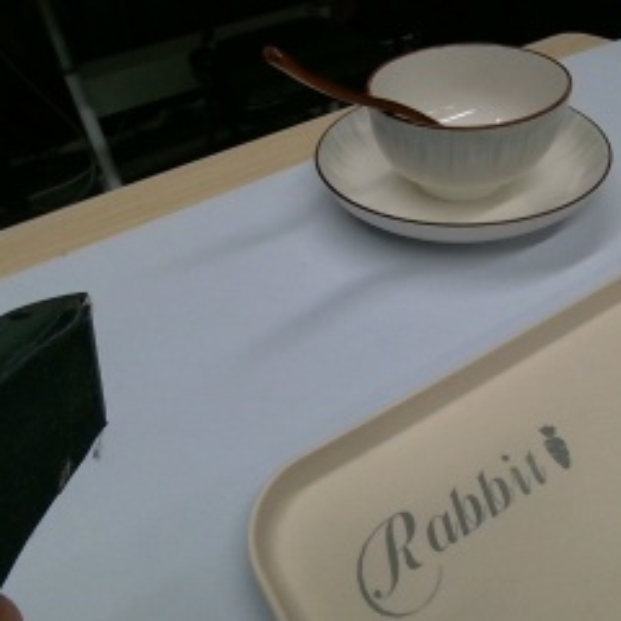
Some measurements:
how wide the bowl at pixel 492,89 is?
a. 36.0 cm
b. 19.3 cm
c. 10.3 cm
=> c
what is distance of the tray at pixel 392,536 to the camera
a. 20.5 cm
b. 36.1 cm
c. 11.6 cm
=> a
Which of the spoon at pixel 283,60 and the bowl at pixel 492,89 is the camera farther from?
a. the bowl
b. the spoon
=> a
